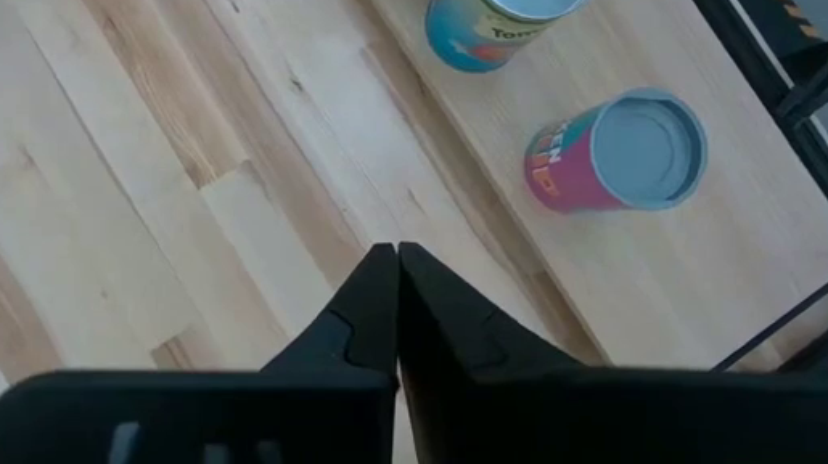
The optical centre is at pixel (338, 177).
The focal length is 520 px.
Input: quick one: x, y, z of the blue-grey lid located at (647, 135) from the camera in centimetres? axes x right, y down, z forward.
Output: (16.3, -2.4, 27.9)
